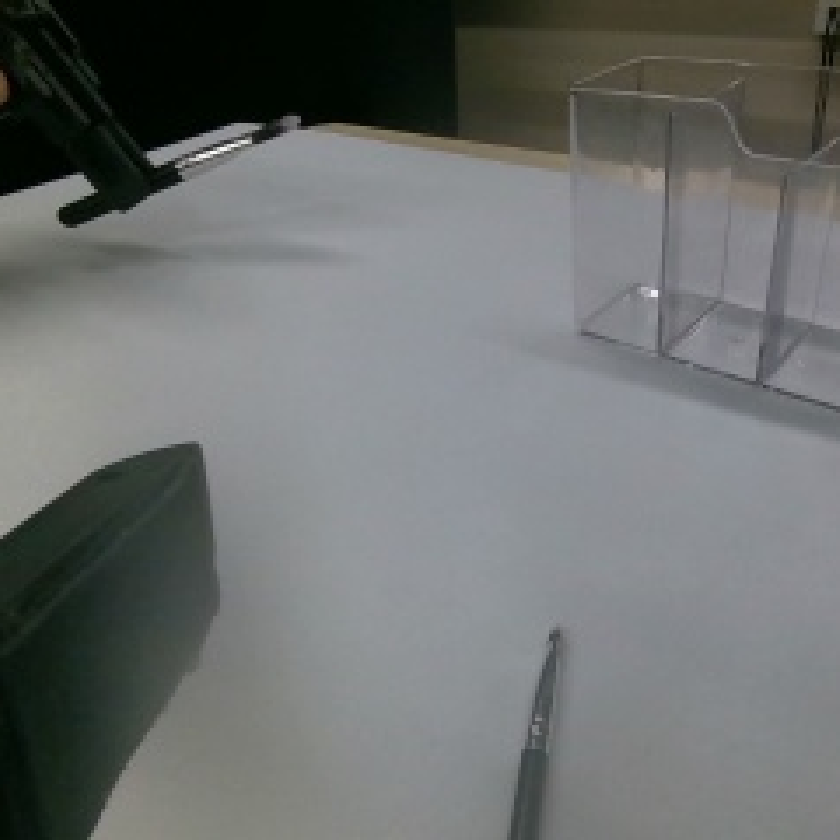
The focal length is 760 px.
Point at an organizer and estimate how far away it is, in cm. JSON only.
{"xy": [768, 180], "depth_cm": 24.1}
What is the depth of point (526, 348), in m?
0.322
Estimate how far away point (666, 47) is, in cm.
146.4
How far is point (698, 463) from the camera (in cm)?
25.2
